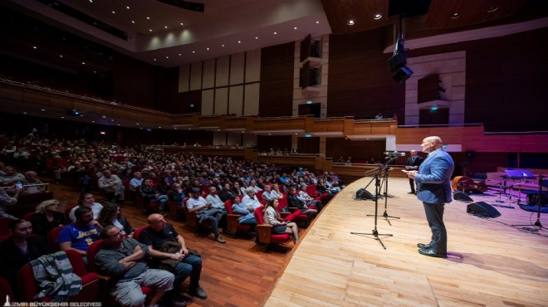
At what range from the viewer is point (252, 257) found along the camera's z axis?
3742 mm

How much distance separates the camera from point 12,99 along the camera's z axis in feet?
34.1

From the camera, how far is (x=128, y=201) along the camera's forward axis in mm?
6500

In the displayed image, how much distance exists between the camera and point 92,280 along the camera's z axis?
6.72ft

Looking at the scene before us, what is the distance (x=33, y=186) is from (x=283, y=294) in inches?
199

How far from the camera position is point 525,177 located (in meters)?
4.95

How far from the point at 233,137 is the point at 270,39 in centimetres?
715

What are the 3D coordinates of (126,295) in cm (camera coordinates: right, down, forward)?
(-125, 121, 202)

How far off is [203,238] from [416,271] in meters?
3.43

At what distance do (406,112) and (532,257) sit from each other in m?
11.0

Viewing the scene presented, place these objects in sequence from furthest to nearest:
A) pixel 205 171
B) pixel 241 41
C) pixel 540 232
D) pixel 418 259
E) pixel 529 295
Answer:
1. pixel 241 41
2. pixel 205 171
3. pixel 540 232
4. pixel 418 259
5. pixel 529 295

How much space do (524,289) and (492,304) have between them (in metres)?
0.48

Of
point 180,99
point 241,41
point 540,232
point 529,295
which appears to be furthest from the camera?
point 180,99

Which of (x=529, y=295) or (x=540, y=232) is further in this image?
(x=540, y=232)

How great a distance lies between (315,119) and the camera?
43.4 feet

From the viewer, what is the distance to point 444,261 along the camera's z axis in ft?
7.94

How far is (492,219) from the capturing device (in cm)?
412

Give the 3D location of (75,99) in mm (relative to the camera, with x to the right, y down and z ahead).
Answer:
(-10594, -2865, 12719)

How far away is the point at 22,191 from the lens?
4.18m

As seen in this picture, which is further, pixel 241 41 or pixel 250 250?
pixel 241 41

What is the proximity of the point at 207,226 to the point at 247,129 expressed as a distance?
433 inches

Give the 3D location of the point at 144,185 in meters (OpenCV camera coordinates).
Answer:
(-3.07, 0.75, 5.61)

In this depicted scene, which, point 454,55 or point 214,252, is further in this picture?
point 454,55
